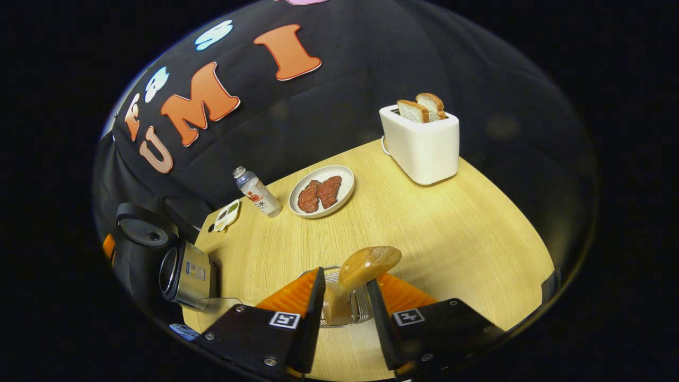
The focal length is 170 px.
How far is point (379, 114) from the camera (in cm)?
53.1
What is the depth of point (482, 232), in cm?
20.9
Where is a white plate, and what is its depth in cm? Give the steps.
Position in the image: (326, 171)
Edges: (291, 209), (353, 174)
Span in the image = √((353 - 291)² + (209 - 174)²) = 71 px
Real span ≈ 19.6 cm
Depth = focal length · real span / span in the image = 170 · 19.6 / 71 = 46.9 cm
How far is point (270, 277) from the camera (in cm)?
31.2
